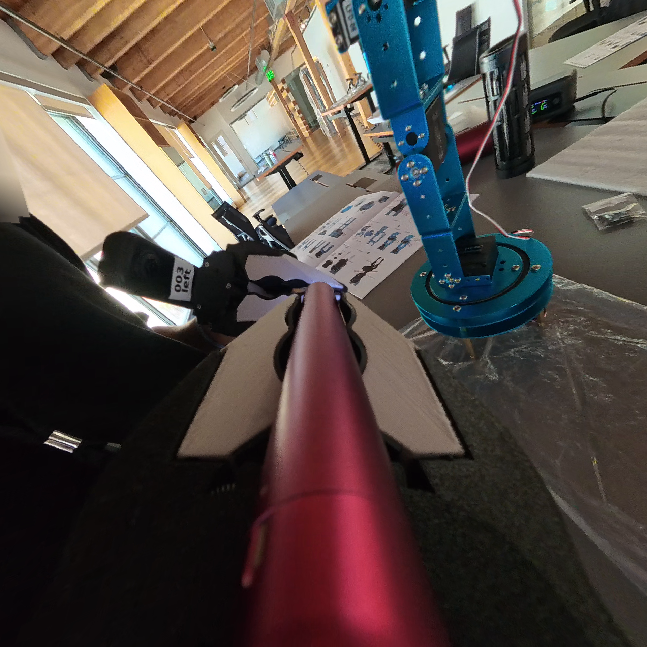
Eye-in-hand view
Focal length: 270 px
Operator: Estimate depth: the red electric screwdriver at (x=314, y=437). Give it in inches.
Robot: 1.9
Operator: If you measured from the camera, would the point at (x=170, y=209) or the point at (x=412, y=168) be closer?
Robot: point at (x=412, y=168)
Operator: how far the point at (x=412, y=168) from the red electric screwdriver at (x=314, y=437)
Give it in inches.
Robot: 8.1
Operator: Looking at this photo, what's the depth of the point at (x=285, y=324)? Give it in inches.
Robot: 4.2
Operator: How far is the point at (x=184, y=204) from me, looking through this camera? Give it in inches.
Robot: 171.5
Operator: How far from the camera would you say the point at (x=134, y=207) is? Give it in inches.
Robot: 121.4
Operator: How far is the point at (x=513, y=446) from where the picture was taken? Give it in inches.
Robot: 2.5
